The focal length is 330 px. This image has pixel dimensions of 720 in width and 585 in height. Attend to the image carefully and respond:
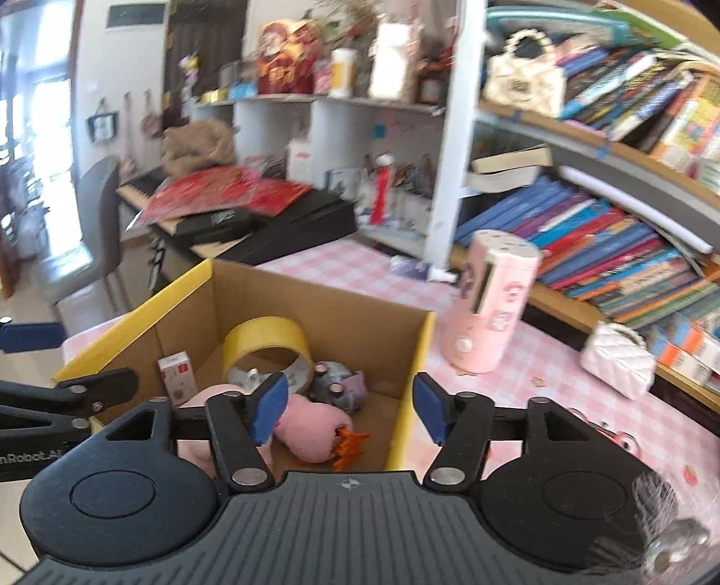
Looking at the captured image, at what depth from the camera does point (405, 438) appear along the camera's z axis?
0.586 ft

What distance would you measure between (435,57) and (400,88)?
19.8 cm

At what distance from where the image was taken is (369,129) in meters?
0.910

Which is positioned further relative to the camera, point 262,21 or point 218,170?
point 262,21

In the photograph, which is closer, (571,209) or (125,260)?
(571,209)

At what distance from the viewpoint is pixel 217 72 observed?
4.492ft

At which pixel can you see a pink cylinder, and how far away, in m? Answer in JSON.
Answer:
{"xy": [491, 306], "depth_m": 0.347}

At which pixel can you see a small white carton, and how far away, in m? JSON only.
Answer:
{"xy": [178, 371], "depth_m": 0.292}

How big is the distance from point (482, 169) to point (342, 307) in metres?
0.403

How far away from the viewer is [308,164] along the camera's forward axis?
0.863 m

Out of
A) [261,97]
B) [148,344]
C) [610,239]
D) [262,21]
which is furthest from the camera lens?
[262,21]

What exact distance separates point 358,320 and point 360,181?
2.219 ft

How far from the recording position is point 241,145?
104.1cm

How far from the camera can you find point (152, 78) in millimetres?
1753

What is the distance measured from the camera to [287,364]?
14.53 inches

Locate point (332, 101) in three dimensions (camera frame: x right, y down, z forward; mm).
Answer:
(-39, -506, 753)

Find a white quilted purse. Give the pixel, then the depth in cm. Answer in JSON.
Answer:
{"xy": [619, 360], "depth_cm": 35.3}

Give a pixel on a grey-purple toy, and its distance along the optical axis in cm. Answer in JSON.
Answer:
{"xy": [338, 382], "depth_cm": 31.4}

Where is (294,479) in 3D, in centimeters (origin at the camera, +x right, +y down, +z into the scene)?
(-1.0, 3.3, 5.5)

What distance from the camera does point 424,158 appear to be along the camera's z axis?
2.551ft

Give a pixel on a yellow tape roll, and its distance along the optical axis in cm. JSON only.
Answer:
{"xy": [266, 335], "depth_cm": 30.1}

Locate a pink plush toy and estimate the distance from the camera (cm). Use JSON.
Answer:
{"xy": [311, 427], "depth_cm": 26.0}

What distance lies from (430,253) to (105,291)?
6.604ft
